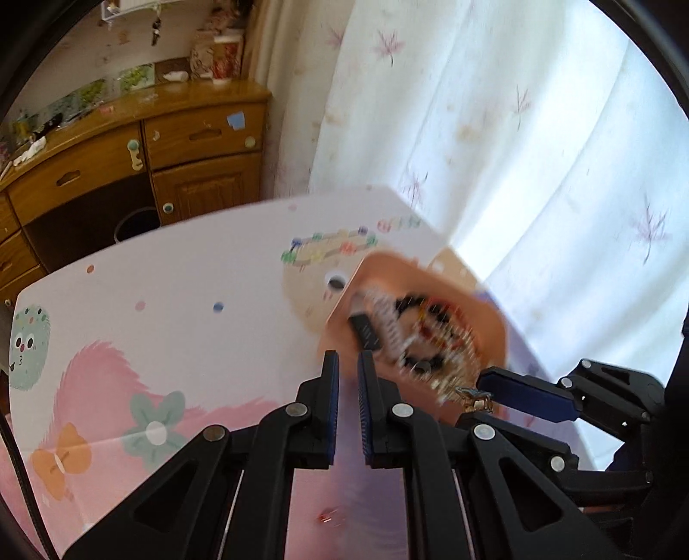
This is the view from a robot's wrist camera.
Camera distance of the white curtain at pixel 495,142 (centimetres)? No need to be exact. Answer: approx. 27 centimetres
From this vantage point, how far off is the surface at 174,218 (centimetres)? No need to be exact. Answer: approx. 67 centimetres
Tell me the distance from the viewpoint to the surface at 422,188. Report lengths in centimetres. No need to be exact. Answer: approx. 39 centimetres
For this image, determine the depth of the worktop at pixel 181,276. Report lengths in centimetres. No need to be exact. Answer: approx. 25 centimetres
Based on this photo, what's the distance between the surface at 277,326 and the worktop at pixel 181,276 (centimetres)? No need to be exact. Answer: approx. 12 centimetres
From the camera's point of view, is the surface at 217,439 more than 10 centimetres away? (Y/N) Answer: N
